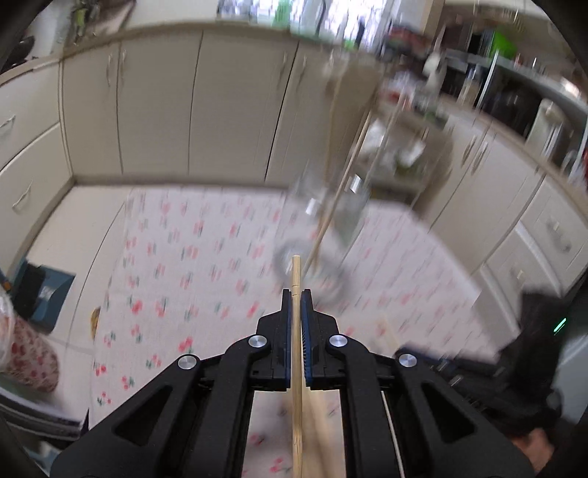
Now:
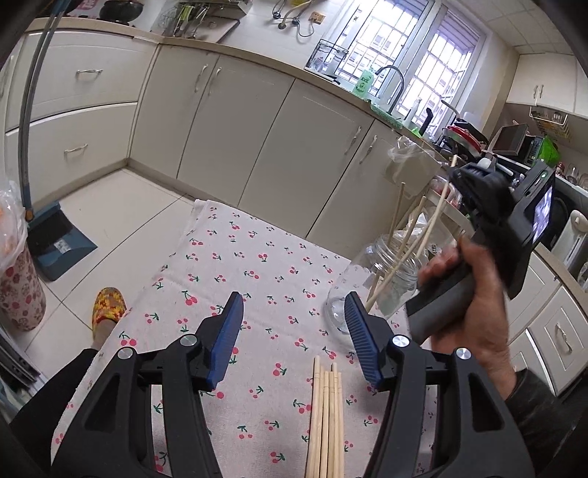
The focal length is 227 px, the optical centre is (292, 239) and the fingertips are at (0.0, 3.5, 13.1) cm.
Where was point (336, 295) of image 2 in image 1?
[287, 239]
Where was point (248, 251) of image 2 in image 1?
[183, 227]
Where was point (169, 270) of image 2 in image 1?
[113, 283]
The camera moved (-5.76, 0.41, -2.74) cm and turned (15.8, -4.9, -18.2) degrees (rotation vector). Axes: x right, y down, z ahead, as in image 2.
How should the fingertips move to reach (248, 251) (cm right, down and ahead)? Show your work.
Match in image 1: (183, 227)
Lens distortion: too large to triangulate
Estimated depth: about 30.2 cm
Right of the camera = (x - centre x) * depth / focal length = (248 - 292) * 30.2 / 227 = -5.9 cm
Down from the camera = (y - centre y) * depth / focal length = (251 - 239) * 30.2 / 227 = 1.6 cm
Offset = (right, down, depth) - fingertips = (-5.9, 1.6, 30.2) - (0.0, 3.5, 13.1) = (-5.9, -1.9, 17.1) cm
Is that point where the fingertips would close? no
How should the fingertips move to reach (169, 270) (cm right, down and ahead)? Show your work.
Match in image 1: (113, 283)
Lens distortion: too large to triangulate
Estimated depth: about 21.1 cm
Right of the camera: about -12.9 cm
Down from the camera: about 3.3 cm
Offset = (right, down, depth) - fingertips = (-12.9, 3.3, 21.1) - (0.0, 3.5, 13.1) = (-12.9, -0.2, 8.0) cm
Is that point where the fingertips would close? no
